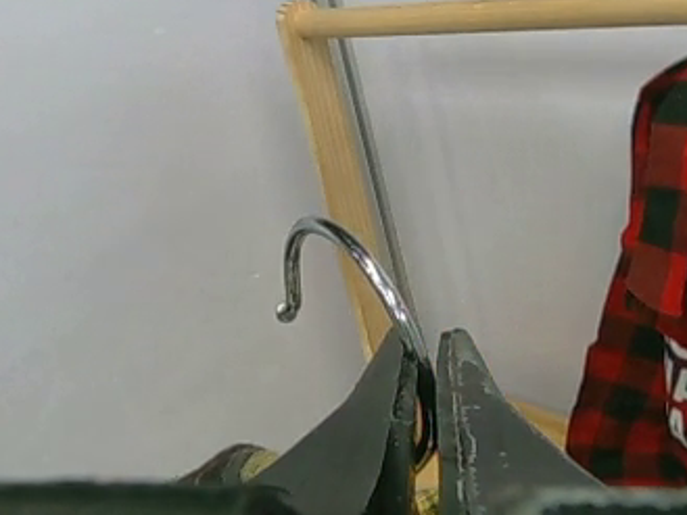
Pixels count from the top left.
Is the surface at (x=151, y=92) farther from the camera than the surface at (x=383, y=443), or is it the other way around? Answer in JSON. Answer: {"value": "surface at (x=151, y=92)"}
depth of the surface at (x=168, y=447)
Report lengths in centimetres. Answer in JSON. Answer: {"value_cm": 97.0}
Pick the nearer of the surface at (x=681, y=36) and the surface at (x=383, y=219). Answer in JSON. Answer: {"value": "surface at (x=681, y=36)"}
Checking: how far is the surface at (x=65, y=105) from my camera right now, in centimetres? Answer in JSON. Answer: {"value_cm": 83.9}
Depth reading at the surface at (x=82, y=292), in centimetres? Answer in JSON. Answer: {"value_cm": 87.9}
